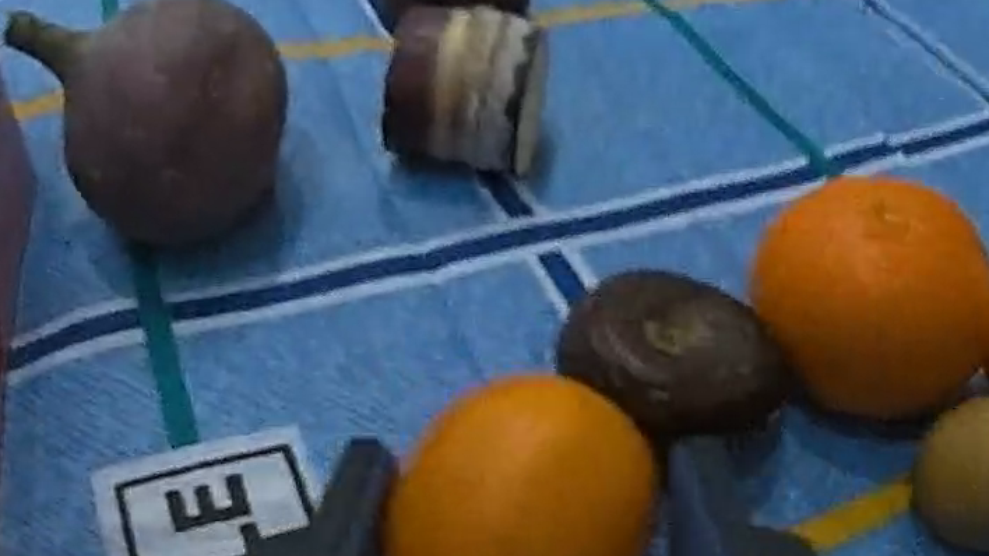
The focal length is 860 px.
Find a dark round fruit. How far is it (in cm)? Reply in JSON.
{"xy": [672, 351], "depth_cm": 13.1}
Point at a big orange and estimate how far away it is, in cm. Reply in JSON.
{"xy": [875, 295], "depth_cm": 13.3}
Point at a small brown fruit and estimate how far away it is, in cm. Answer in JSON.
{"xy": [986, 474], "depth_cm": 12.2}
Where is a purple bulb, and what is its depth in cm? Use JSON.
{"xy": [173, 118], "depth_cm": 14.1}
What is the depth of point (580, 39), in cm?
23.1
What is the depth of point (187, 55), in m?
0.143
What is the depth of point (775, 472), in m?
0.141
